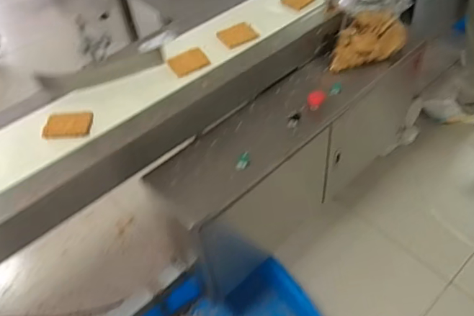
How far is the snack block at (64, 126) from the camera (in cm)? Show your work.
Edges: (43, 127), (92, 123)
Actual span ≈ 10.4 cm
Apparent span = sqrt((92 - 43)^2 + (127 - 123)^2) = 49 px
Focal length ≈ 450 px
Distance from the camera = focal length * actual span / apparent span = 450 * 10.4 / 49 = 95.5 cm
